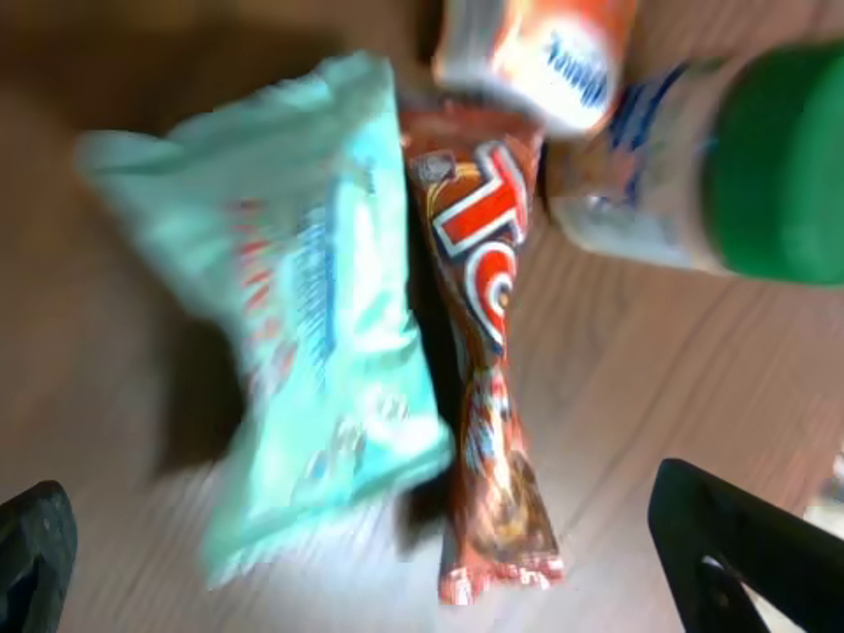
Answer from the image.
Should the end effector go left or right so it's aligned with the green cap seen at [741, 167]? right
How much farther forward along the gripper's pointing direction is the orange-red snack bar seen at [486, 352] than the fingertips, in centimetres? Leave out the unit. 8
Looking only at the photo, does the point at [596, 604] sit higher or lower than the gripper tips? Lower.
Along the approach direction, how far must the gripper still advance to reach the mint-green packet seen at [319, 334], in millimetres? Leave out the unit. 59
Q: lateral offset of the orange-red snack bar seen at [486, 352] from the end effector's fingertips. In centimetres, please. right by 4
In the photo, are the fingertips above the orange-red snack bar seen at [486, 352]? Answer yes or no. No.
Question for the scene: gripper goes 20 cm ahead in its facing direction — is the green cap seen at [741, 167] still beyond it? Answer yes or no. No.
